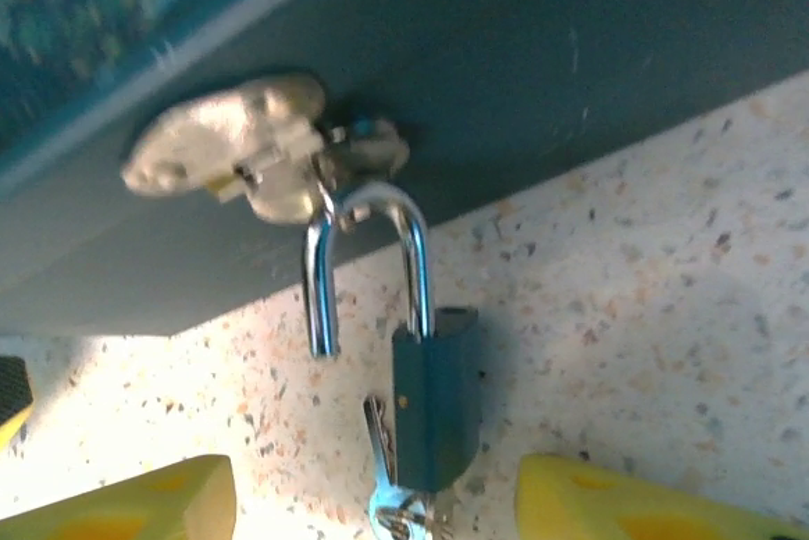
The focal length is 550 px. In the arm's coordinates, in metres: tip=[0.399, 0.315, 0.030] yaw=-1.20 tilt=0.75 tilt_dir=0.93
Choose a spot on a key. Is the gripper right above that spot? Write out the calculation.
Key: at (399, 514)
Where the gripper would land: (403, 469)
Error right in the picture ≈ -0.001 m
Error up in the picture ≈ -0.008 m
Picture right, in the arm's axes = (cos(yaw), sin(yaw)) = (cos(-1.20), sin(-1.20)) = (0.362, -0.932)
Picture up, in the arm's axes = (-sin(yaw), cos(yaw)) = (0.932, 0.362)
Move = error right × picture right + error up × picture up = -0.001 × (0.362, -0.932) + (-0.008) × (0.932, 0.362) = (-0.008, -0.002) m
New position = tip + move = (0.399, 0.315) + (-0.008, -0.002) = (0.391, 0.313) m
Length of the move = √((-0.008)² + (-0.002)²) = 0.008 m
Lined up (within 0.02 m)? 0.008 < 0.02, so yes
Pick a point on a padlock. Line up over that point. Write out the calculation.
Padlock: at (437, 400)
Where the gripper would land: (403, 469)
Error right in the picture ≈ 0.014 m
Error up in the picture ≈ 0.014 m
Picture right, in the arm's axes = (cos(yaw), sin(yaw)) = (cos(-1.20), sin(-1.20)) = (0.362, -0.932)
Picture up, in the arm's axes = (-sin(yaw), cos(yaw)) = (0.932, 0.362)
Move = error right × picture right + error up × picture up = 0.014 × (0.362, -0.932) + 0.014 × (0.932, 0.362) = (0.018, -0.008) m
New position = tip + move = (0.399, 0.315) + (0.018, -0.008) = (0.417, 0.307) m
Length of the move = √(0.018² + (-0.008)²) = 0.01970 m
Lined up to begin with (within 0.02 m)? 0.01970 < 0.02, so yes
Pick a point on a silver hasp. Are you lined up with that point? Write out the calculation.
Silver hasp: at (232, 156)
Where the gripper would land: (403, 469)
Error right in the picture ≈ 0.006 m, ignoring height (the point only appears left of the landing spot because of the viewpoint)
Error up in the picture ≈ 0.041 m
Picture right, in the arm's axes = (cos(yaw), sin(yaw)) = (cos(-1.20), sin(-1.20)) = (0.362, -0.932)
Picture up, in the arm's axes = (-sin(yaw), cos(yaw)) = (0.932, 0.362)
Move = error right × picture right + error up × picture up = 0.006 × (0.362, -0.932) + 0.041 × (0.932, 0.362) = (0.040, 0.009) m
New position = tip + move = (0.399, 0.315) + (0.040, 0.009) = (0.439, 0.324) m
Length of the move = √(0.040² + 0.009²) = 0.041 m
Lined up (within 0.02 m)? 0.041 ≥ 0.02, so no
